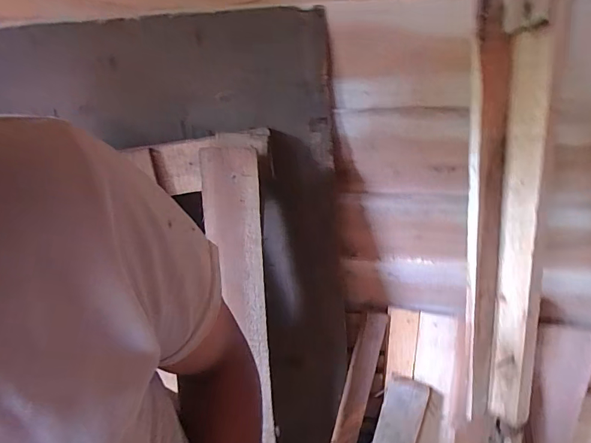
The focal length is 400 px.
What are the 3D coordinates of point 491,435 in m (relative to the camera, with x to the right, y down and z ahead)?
(0.330, 0.361, 0.671)

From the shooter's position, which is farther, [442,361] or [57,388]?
[442,361]

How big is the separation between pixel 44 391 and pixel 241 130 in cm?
59.0

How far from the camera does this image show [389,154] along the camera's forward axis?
76.5 centimetres

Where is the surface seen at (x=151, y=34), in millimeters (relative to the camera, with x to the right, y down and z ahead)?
(-231, -300, 638)

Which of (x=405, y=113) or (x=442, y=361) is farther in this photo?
(x=442, y=361)

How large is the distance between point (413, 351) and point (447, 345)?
3.19 inches

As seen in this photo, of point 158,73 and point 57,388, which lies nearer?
point 57,388

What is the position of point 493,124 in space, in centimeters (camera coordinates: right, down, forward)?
(26.6, -13.1, 53.6)

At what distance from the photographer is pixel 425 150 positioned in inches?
29.28

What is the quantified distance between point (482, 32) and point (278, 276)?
1.951ft

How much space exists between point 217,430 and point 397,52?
60.2cm

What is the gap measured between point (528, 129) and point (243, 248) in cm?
46.7

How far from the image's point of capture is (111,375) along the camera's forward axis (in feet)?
0.627

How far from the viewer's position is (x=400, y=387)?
0.927 m

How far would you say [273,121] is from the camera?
28.08 inches

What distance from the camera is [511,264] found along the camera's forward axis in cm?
59.5

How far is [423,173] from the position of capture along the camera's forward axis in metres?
0.771

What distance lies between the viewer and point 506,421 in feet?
2.136

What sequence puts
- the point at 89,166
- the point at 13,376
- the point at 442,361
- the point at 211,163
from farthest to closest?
the point at 442,361, the point at 211,163, the point at 89,166, the point at 13,376

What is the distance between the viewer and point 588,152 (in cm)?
67.7

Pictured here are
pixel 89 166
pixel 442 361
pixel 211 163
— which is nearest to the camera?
pixel 89 166
